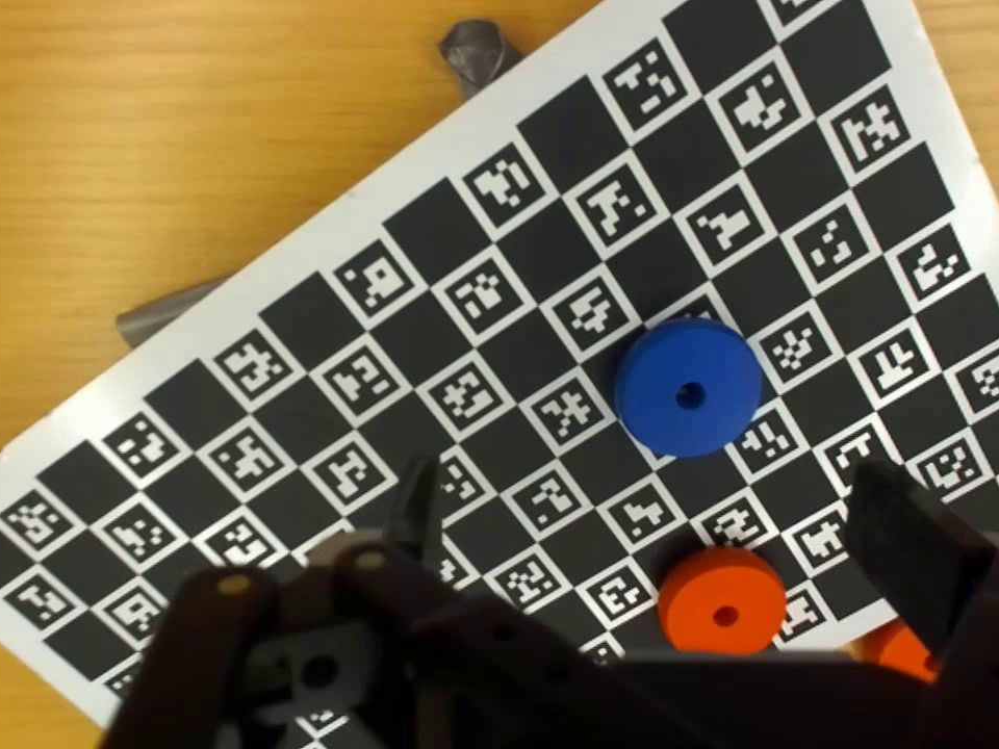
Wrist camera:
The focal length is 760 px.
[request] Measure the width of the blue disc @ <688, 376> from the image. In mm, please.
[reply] ~37 mm
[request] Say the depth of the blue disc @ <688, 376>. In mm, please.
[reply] ~196 mm
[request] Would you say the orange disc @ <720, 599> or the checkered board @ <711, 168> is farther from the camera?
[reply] The orange disc
